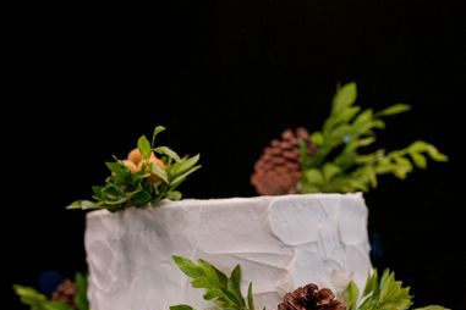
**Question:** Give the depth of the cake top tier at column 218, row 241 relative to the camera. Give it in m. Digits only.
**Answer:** 0.87

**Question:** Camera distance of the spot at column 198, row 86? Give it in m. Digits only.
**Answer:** 1.14

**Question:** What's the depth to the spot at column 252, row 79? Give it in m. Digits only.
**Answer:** 1.15

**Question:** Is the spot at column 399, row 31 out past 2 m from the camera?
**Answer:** No

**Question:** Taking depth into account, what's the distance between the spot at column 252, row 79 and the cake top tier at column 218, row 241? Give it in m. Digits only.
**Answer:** 0.32

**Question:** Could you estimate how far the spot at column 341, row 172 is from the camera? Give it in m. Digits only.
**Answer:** 1.05

